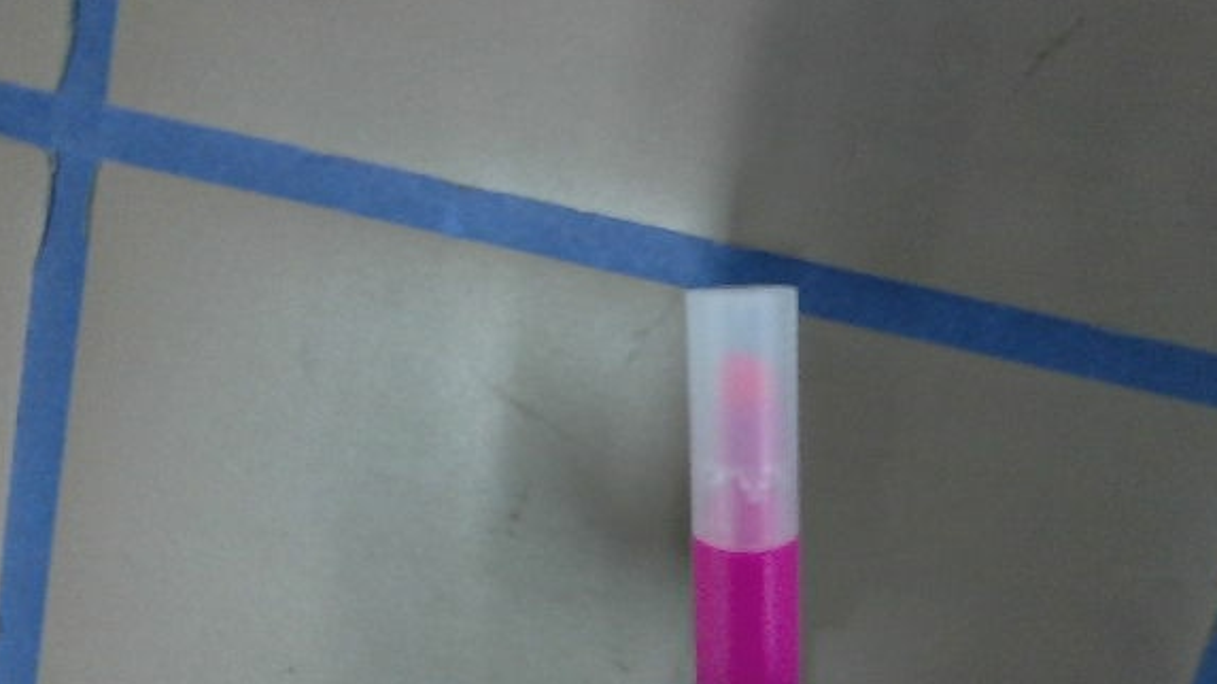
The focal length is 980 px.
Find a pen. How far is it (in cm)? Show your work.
Pixel: (740, 330)
Endpoints: (695, 595), (797, 595)
Apparent size = 797 - 695 = 102 px
Physical size ≈ 1.6 cm
Depth = focal length · physical size / apparent size = 980 · 1.6 / 102 = 15.4 cm
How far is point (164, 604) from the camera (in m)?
0.207
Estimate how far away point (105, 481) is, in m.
0.202
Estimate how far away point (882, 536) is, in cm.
19.7
